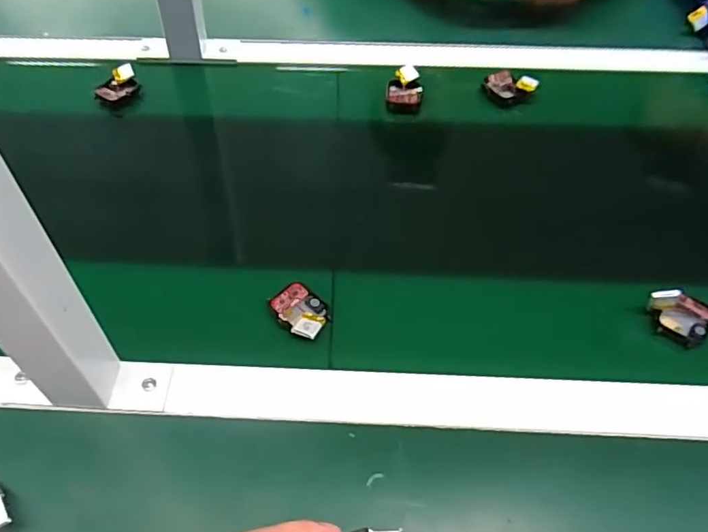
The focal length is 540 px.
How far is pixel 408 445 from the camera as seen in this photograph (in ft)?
1.21

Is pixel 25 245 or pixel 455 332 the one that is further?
pixel 455 332

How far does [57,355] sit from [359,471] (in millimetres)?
204

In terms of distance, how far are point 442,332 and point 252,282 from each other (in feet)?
1.84

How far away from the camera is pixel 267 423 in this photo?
0.37 meters

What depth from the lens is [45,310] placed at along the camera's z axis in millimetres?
282

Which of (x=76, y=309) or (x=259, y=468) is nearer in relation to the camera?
(x=76, y=309)

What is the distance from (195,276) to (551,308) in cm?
62.3

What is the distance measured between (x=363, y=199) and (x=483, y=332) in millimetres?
432

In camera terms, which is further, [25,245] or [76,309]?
[76,309]

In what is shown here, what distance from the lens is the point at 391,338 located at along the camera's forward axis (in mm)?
956

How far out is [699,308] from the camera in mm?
453

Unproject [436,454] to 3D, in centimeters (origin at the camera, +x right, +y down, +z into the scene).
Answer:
(5.4, 12.9, 36.5)

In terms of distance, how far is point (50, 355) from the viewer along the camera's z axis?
0.30 metres

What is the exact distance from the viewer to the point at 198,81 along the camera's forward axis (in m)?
0.67

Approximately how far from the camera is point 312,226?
1199mm

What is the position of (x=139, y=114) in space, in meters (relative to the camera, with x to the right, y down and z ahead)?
(-0.241, -0.165, 0.601)

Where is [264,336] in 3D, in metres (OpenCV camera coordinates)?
(-0.071, 0.056, 0.411)

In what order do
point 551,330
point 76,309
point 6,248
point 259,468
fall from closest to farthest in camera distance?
point 6,248 < point 76,309 < point 259,468 < point 551,330

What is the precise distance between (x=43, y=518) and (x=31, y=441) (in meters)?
0.06

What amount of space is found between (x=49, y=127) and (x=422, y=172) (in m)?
0.81

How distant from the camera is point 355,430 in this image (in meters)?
0.37

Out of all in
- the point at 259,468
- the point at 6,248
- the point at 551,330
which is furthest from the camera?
the point at 551,330
